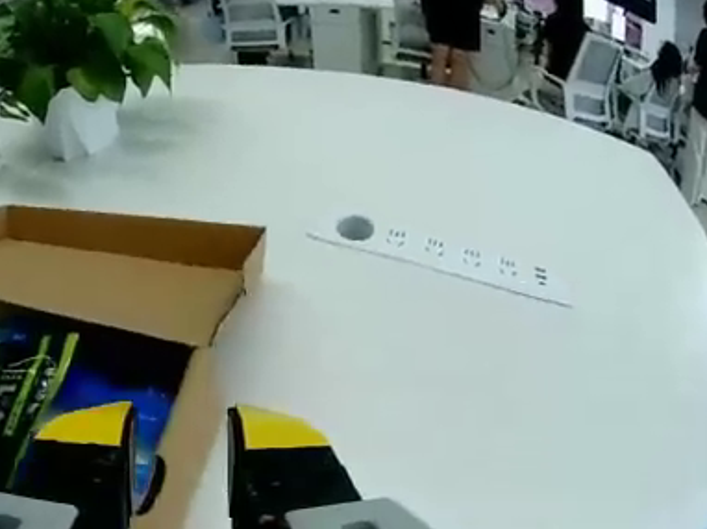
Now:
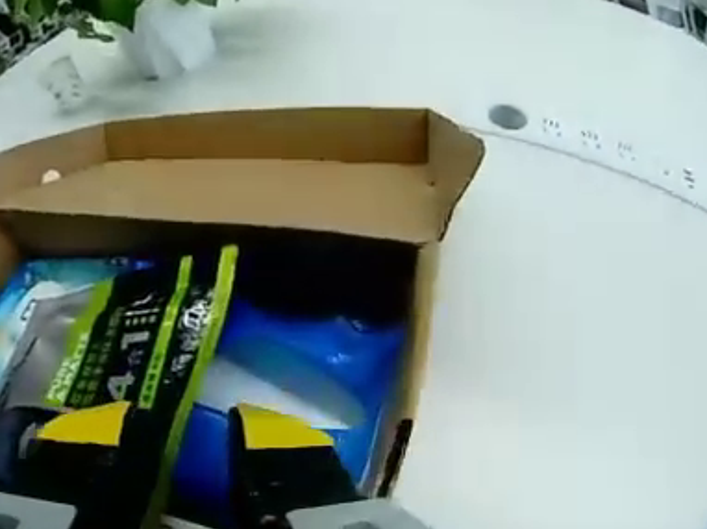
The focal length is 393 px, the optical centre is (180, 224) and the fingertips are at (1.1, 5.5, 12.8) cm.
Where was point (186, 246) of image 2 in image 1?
[49, 327]
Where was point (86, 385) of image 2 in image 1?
out of view
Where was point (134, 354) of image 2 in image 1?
[5, 399]
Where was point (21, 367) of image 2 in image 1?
out of view
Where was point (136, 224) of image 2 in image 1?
[14, 307]
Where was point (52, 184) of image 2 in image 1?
out of view
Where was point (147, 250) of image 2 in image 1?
[22, 325]
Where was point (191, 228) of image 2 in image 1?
[51, 316]
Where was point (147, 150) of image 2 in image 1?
[38, 234]
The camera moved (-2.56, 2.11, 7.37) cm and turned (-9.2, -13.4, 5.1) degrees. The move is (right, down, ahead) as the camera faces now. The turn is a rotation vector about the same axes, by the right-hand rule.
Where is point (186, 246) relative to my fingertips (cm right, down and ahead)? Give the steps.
Same point in image 1: (49, 327)
Lens distortion: too large to triangulate
Depth by eye ~ 18.5 cm
Right of the camera = (x - centre x) * depth / focal length = (186 - 180) * 18.5 / 393 = 0.3 cm
Down from the camera = (y - centre y) * depth / focal length = (246 - 224) * 18.5 / 393 = 1.0 cm
From the fingertips = (right, down, depth) - fingertips = (0.3, 1.0, 18.5) - (1.1, 5.5, 12.8) = (-0.8, -4.5, 5.7) cm
Would closing now pinch that exact spot? no
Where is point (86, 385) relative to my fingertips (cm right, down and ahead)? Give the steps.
Same point in image 1: out of view, so can't triangulate
Depth by eye ~ 15.8 cm
Right of the camera ~ -4.1 cm
Down from the camera ~ 7.1 cm
From the fingertips = (right, down, depth) - fingertips = (-4.1, 7.1, 15.8) - (1.1, 5.5, 12.8) = (-5.2, 1.6, 3.0) cm
Would closing now pinch that exact spot? no
